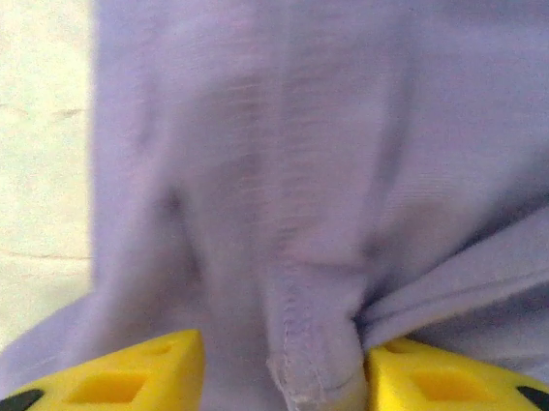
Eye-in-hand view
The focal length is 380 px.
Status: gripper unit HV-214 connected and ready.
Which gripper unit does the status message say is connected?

Unit HV-214

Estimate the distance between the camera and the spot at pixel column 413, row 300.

78 mm

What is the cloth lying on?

The cloth is lying on a pale, cream-coloured surface.

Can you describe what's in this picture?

A close-up, slightly blurry view shows a wrinkled piece of purple-grey cloth with stitched seams on a pale cream surface, with two yellow gripper fingers at the bottom.

